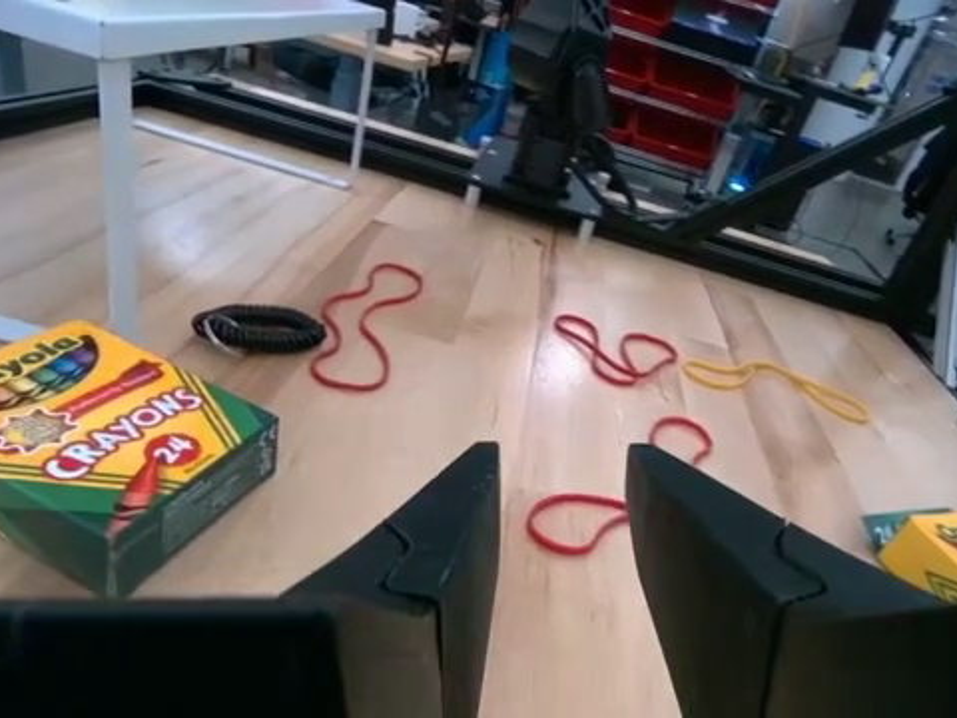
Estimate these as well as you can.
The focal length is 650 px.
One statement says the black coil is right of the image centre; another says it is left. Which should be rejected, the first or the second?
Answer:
The first.
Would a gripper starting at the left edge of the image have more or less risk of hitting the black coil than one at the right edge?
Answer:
More.
